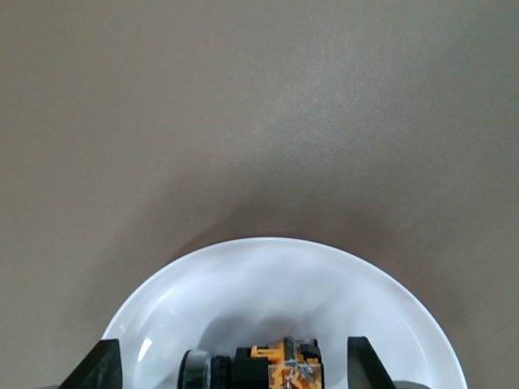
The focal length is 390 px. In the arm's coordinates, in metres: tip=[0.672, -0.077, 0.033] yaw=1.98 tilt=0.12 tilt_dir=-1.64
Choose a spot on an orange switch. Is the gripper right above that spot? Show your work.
Orange switch: at (273, 387)
Where the gripper would land: (245, 316)
Gap right in the picture ≈ 0.015 m
Gap up in the picture ≈ -0.025 m
Picture right, in the arm's axes = (cos(yaw), sin(yaw)) = (cos(1.98), sin(1.98)) = (-0.398, 0.917)
Picture up, in the arm's axes = (-sin(yaw), cos(yaw)) = (-0.917, -0.398)
Move = gap right * picture right + gap up * picture up = 0.015 * (-0.398, 0.917) + (-0.025) * (-0.917, -0.398) = (0.017, 0.024) m
Target = tip + move = (0.672, -0.077) + (0.017, 0.024) = (0.689, -0.053) m
Length of the move = sqrt(0.017^2 + 0.024^2) = 0.029 m
Lined up (within 0.02 m)? 0.029 >= 0.02, so no
